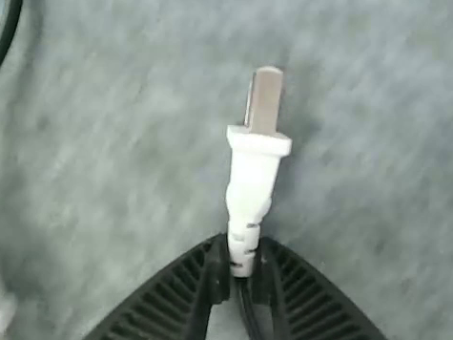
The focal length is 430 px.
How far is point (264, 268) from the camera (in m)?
0.114
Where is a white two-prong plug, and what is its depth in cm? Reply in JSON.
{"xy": [250, 173], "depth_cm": 11.1}
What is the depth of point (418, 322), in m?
0.127
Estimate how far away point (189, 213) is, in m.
0.128
